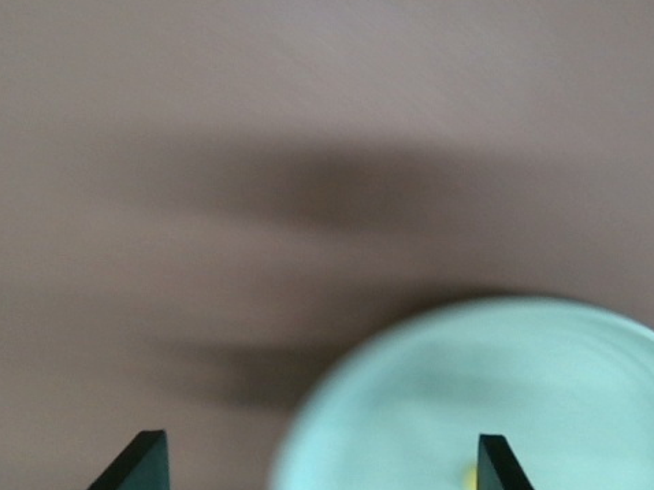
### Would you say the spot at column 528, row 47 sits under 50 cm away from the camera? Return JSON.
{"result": true}

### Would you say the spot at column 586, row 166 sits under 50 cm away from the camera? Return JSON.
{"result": true}

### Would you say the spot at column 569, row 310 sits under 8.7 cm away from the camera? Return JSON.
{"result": false}

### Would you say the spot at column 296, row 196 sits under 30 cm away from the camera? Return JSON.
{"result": true}

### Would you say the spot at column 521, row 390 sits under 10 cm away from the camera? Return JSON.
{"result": false}

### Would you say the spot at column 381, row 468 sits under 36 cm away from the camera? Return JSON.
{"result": true}

